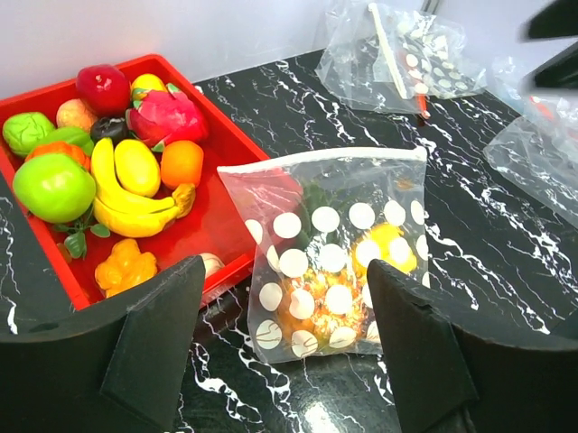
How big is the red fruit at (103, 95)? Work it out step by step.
True size ≈ 7.4 cm
Endpoints: (101, 64), (105, 115)
Apparent size = √((105 − 101)² + (115 − 64)²) = 51 px
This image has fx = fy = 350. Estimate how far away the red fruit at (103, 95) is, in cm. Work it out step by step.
Depth = focal length × true size ÷ apparent size = 350 × 7.4 ÷ 51 = 50.8 cm
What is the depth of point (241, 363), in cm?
41.0
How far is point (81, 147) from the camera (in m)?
0.513
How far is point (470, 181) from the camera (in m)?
0.617
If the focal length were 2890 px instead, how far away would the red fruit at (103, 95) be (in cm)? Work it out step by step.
Depth = focal length × true size ÷ apparent size = 2890 × 7.4 ÷ 51 = 419.3 cm
